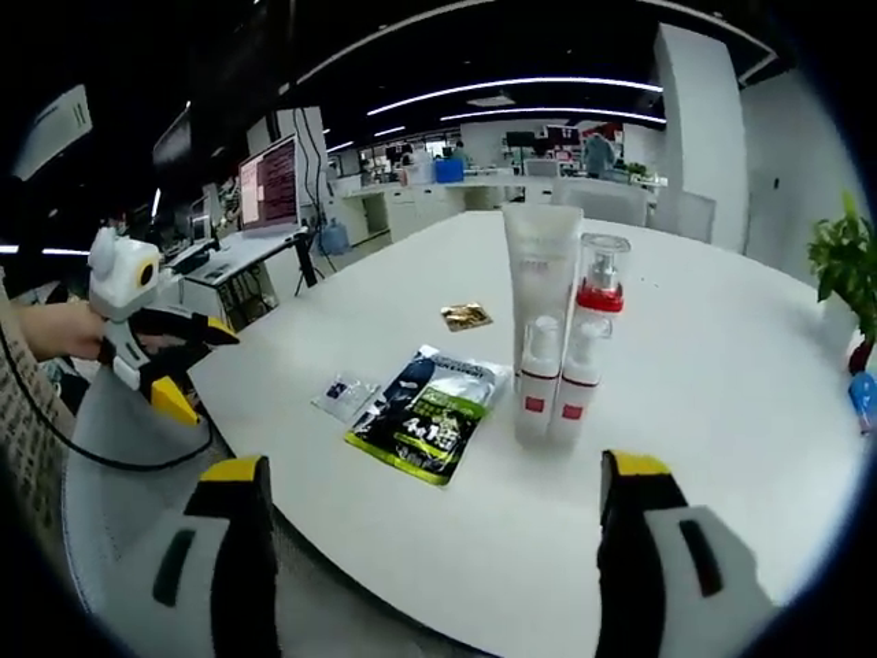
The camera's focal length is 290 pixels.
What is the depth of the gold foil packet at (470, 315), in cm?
43.5
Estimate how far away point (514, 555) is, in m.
0.15
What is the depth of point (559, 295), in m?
0.20
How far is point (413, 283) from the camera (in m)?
0.56
